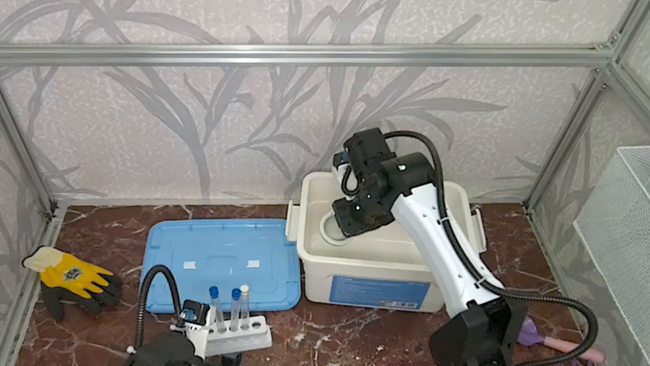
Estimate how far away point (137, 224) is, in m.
1.213
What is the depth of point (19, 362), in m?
0.983
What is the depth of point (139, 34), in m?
0.965
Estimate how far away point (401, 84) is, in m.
1.054
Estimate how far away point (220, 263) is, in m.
1.131
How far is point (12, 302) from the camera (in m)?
1.129
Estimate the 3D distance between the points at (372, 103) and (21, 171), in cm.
79.8
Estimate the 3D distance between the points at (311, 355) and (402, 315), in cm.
21.1
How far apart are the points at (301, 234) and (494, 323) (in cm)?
38.7
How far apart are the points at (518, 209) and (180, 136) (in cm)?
83.7
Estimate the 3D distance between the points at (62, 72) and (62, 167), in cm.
25.5
